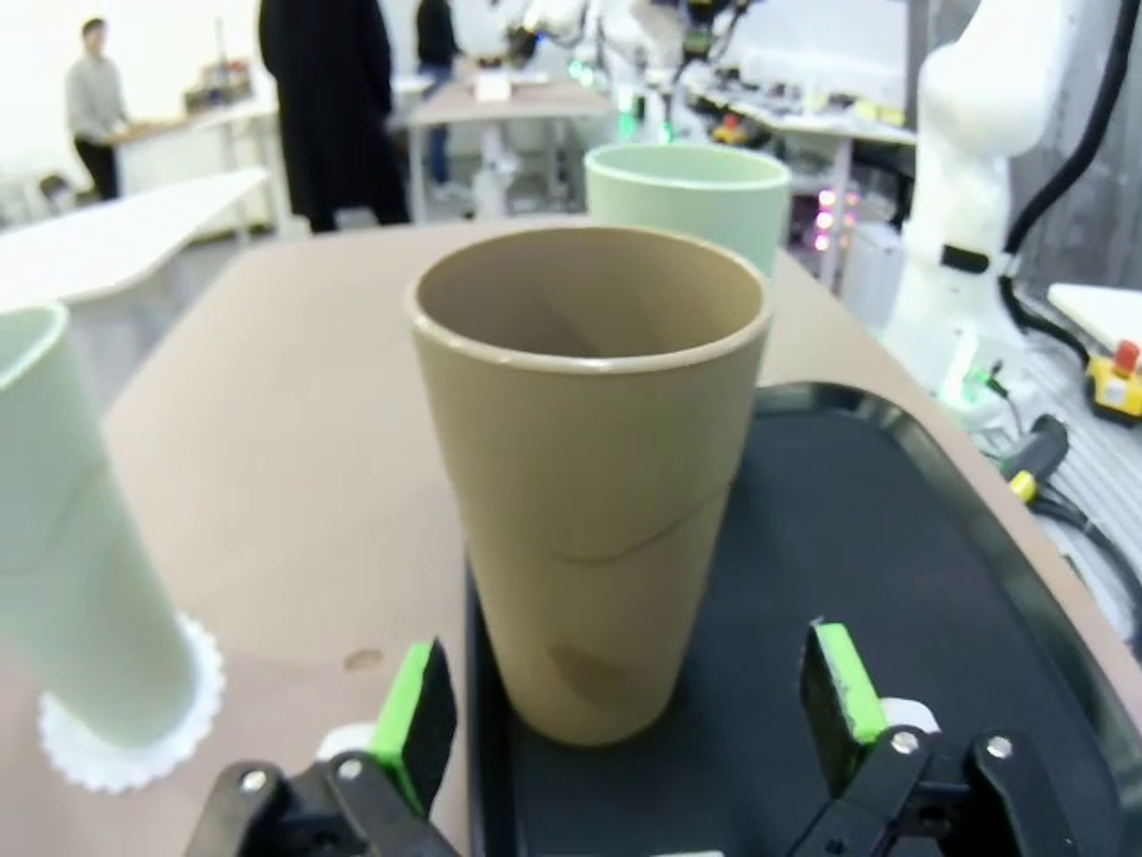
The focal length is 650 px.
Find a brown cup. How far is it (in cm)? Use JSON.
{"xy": [632, 427], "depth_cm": 12.3}
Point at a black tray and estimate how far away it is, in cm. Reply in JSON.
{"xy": [843, 531], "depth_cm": 30.1}
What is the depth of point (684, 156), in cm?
28.8
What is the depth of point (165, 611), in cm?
21.2
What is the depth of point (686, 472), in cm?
13.6
